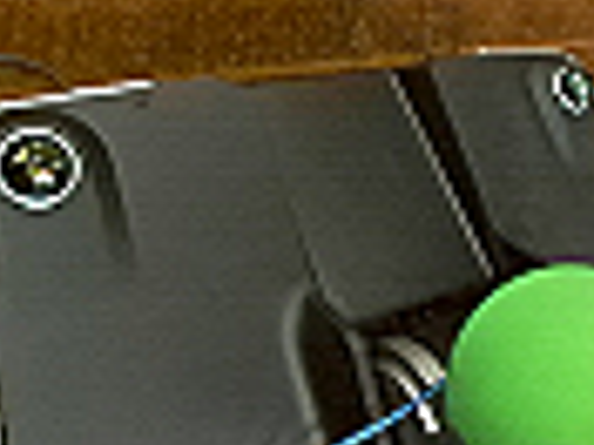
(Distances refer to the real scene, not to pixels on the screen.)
Query: What distance is there between the spot at pixel [118, 407] and the spot at pixel [30, 205]? No need to be exact. Answer in a sentence.
Result: Between the spot at pixel [118, 407] and the spot at pixel [30, 205], the distance is 15 centimeters.
Query: Compute the depth of the spot at pixel [124, 333] in camera coordinates. No need to be exact. Answer in a sentence.
Result: From the look of it, the spot at pixel [124, 333] is 43 centimeters from the camera.
Query: So how far away from us is the spot at pixel [30, 205] in this picture? No need to be exact. Answer in a sentence.
Result: The estimated depth of the spot at pixel [30, 205] from the camera is 44 centimeters.
Query: What's the depth to the spot at pixel [226, 266]? No need to be exact. Answer in a sentence.
Result: From where the picture was taken, the spot at pixel [226, 266] is about 46 centimeters away.
Query: Tell me the distance from the viewpoint to the spot at pixel [118, 407]. No need to be exact. Answer in a sentence.
Result: Looking through the camera, the spot at pixel [118, 407] is about 42 centimeters away.
Query: distance from camera to the spot at pixel [300, 246]? No need to be exact. Answer in a sentence.
Result: The camera depth at the spot at pixel [300, 246] is 48 centimeters.
Query: Give an estimate of the distance between the spot at pixel [226, 266] and the spot at pixel [590, 178]. No need to be exact. Answer in a sentence.
Result: The distance separating the spot at pixel [226, 266] and the spot at pixel [590, 178] is roughly 41 centimeters.
Query: Give the depth of the spot at pixel [590, 178] relative to the camera. No need to be exact. Answer in a sentence.
Result: Measured from the camera, the spot at pixel [590, 178] is 63 centimeters away.
